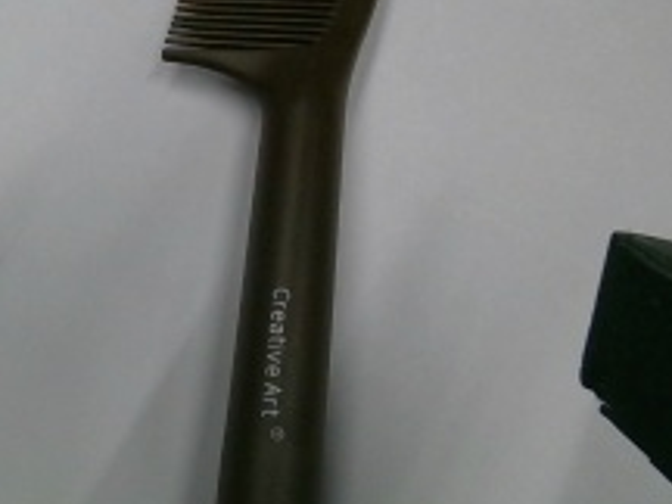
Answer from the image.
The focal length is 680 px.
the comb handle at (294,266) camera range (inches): 5.3
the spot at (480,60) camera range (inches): 7.1
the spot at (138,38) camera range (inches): 6.6
